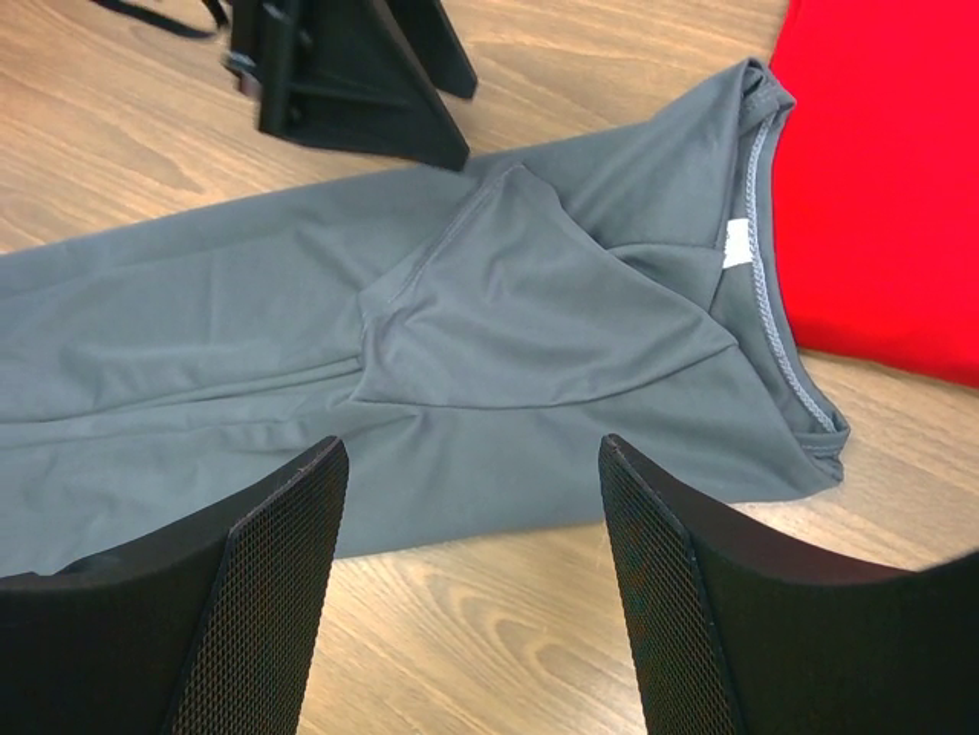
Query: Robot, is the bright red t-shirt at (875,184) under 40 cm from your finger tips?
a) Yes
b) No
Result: a
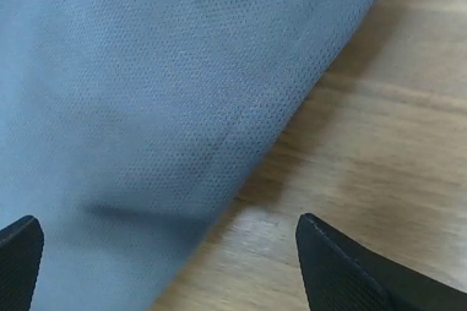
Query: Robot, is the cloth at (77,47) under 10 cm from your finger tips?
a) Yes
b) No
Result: a
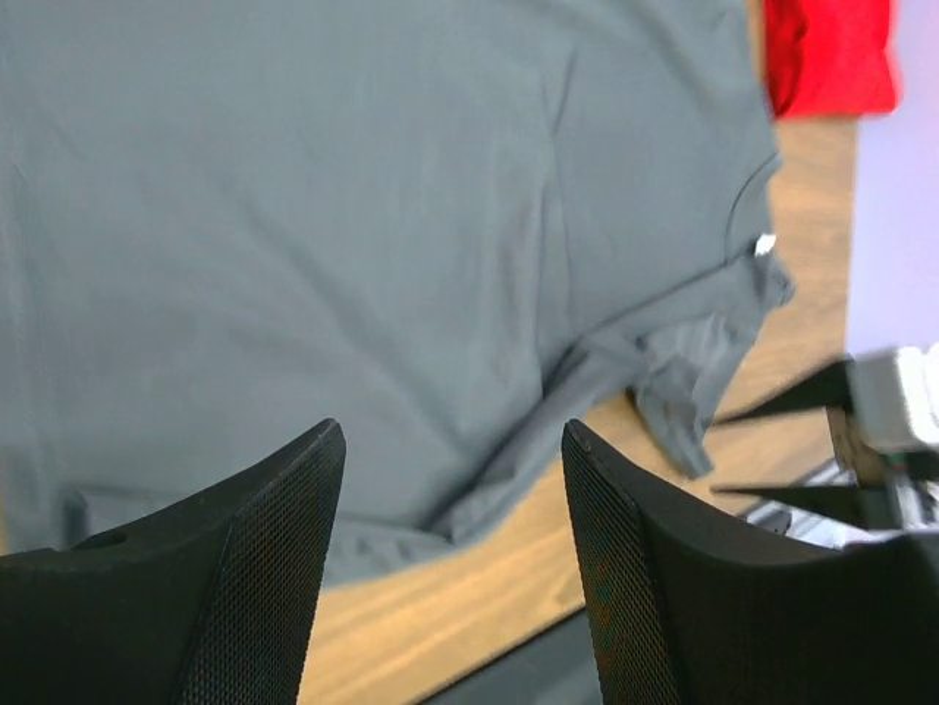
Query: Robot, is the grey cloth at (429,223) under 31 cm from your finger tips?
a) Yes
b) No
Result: a
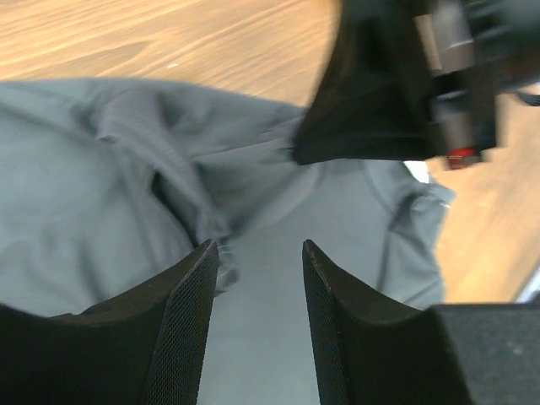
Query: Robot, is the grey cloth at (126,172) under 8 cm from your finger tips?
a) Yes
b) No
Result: b
